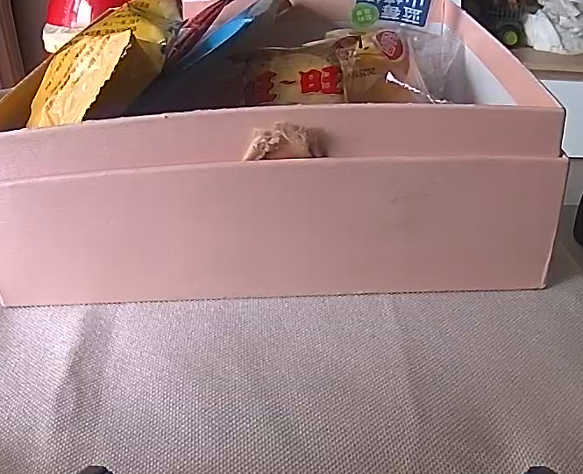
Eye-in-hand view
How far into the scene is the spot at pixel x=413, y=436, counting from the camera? 16.4 centimeters
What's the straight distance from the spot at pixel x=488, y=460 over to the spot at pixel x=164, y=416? 8.9 centimeters
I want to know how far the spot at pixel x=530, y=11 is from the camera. 156.6 centimeters
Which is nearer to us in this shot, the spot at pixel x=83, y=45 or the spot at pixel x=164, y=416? the spot at pixel x=164, y=416
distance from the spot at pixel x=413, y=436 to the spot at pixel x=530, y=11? 165.5 centimeters
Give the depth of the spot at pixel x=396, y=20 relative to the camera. 31.1 centimeters
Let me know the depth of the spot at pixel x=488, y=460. 15.4 centimeters
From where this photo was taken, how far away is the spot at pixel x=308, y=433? 16.7 centimeters
